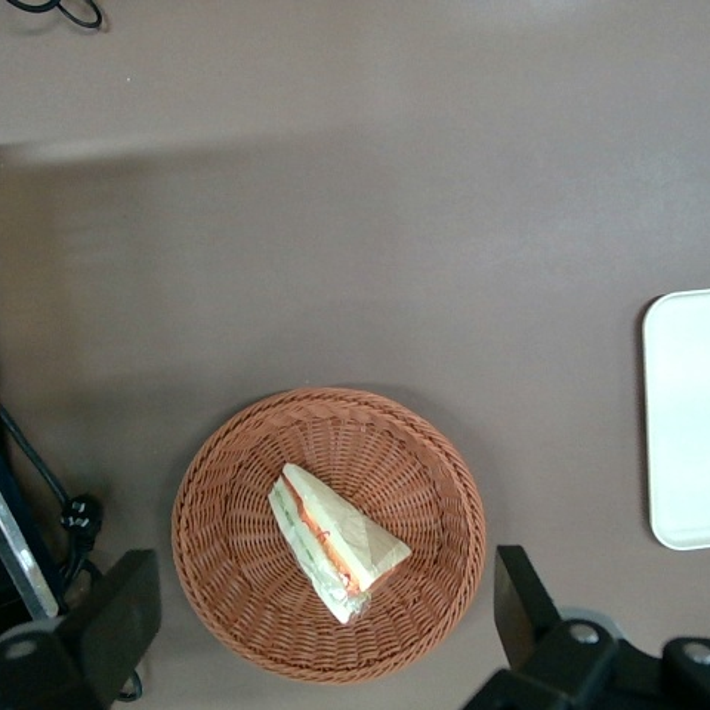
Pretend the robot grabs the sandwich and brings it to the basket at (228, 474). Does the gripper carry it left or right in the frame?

Left

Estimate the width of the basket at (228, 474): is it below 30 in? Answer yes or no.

Yes

